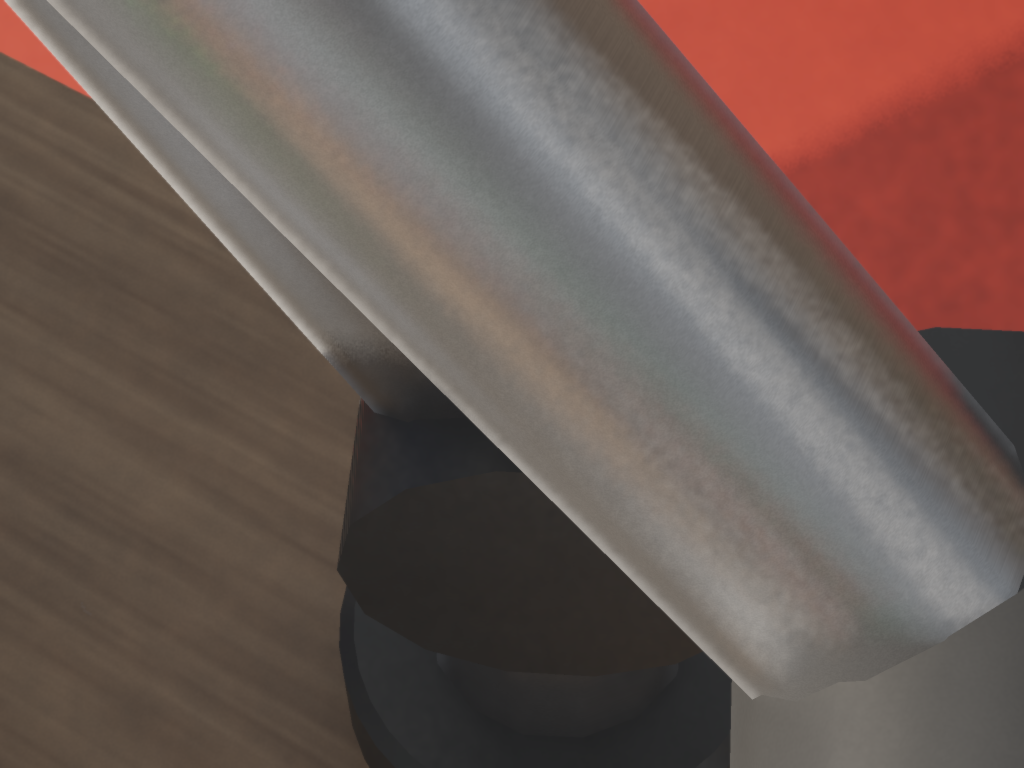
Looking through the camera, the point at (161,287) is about 64.9 centimeters away.
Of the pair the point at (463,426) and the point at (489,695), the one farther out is the point at (489,695).
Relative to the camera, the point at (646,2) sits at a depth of 170.7 centimeters.
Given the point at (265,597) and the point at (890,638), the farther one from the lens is the point at (265,597).
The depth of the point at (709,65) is 167.0 centimeters.
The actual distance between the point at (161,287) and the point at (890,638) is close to 34.3 centimeters.
